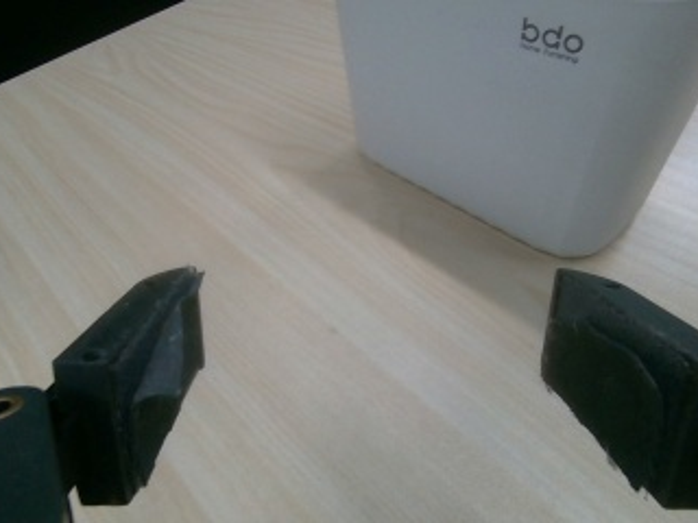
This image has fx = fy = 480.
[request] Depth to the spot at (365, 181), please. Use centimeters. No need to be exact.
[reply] 26 centimeters
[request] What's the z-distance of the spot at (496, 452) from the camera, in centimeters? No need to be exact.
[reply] 16 centimeters
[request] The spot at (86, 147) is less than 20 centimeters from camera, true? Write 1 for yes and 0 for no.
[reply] 0
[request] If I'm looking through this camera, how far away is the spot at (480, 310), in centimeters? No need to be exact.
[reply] 20 centimeters
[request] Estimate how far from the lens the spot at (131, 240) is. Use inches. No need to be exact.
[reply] 10 inches
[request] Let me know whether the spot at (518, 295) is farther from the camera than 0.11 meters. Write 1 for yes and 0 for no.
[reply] 1
